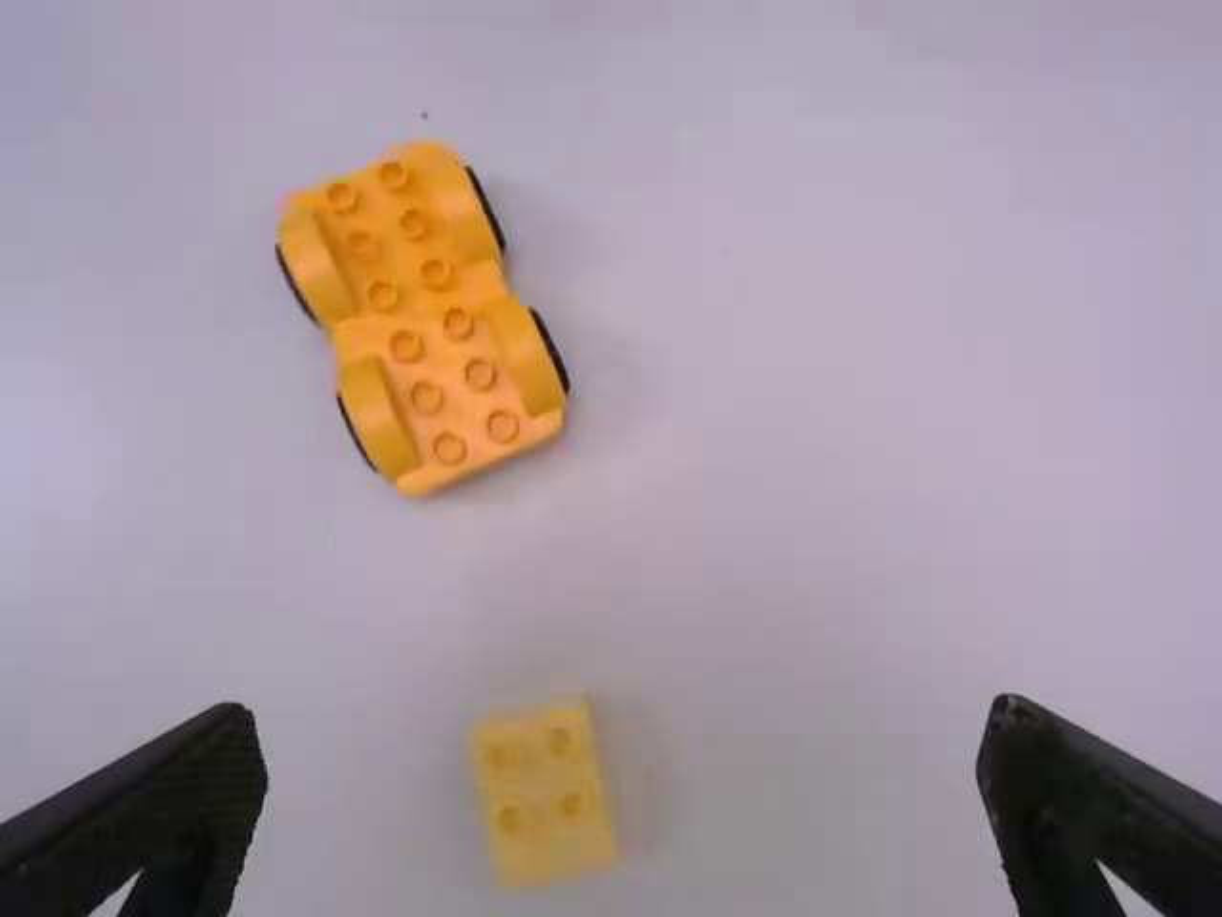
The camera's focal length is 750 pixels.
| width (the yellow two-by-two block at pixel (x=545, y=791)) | 33 millimetres. |
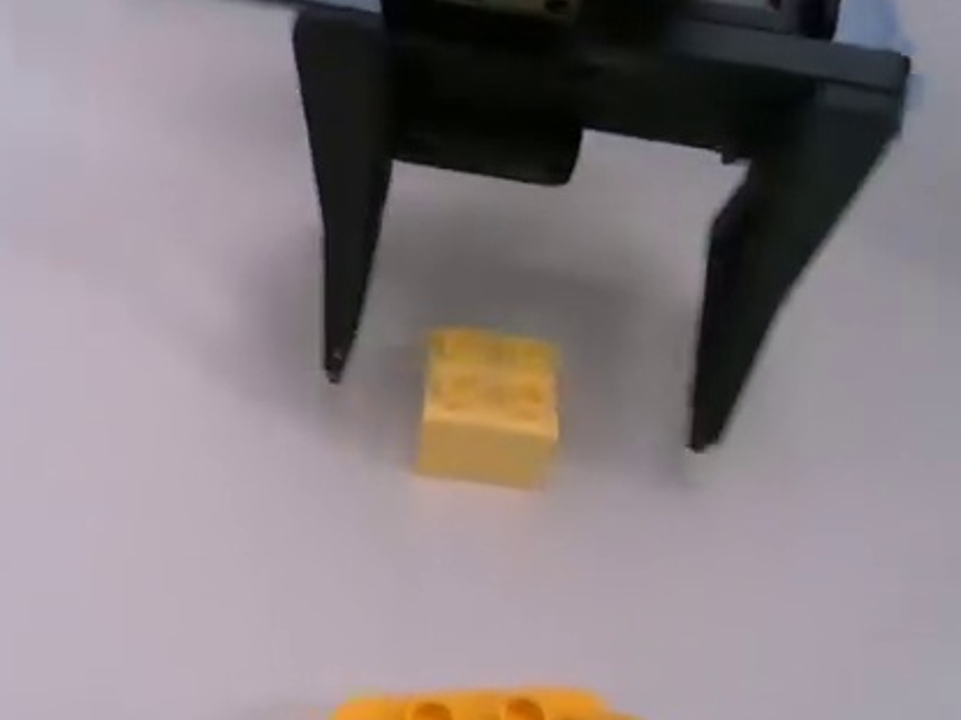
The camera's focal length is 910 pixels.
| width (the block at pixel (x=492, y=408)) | 32 millimetres. |
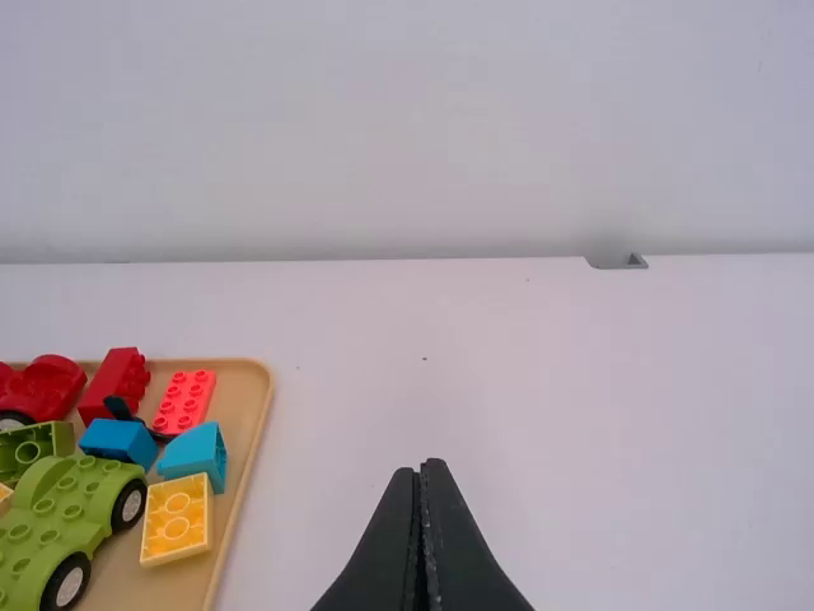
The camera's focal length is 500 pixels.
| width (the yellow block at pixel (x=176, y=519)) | 37 millimetres. |
